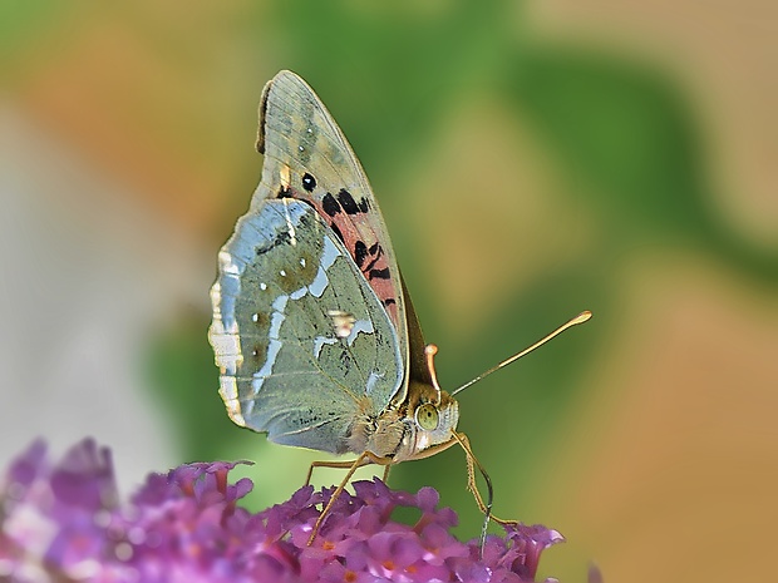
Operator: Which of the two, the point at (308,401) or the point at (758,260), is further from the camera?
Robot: the point at (758,260)
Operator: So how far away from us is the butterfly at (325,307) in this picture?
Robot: about 148 millimeters
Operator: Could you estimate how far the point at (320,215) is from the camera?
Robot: about 147 millimeters
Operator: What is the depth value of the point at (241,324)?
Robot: about 149 millimeters
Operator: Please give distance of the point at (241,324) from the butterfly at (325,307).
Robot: about 9 millimeters
